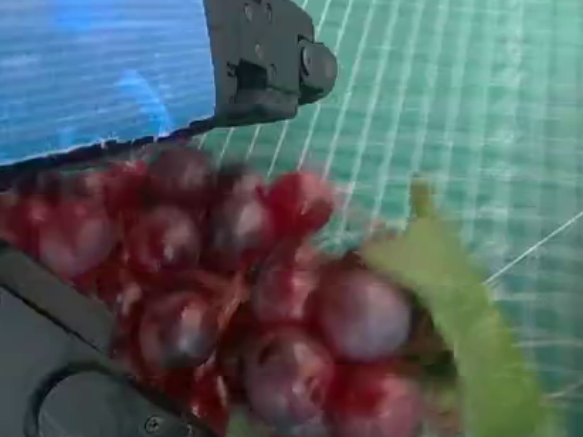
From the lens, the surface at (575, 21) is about 0.250 m away.
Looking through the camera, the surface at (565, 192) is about 0.197 m away.
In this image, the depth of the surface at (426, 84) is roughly 0.228 m.
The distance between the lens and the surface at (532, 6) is 0.257 m.
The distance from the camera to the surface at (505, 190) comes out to 0.197 m.
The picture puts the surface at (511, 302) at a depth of 0.171 m.
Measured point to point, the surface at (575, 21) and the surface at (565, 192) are 0.095 m apart.
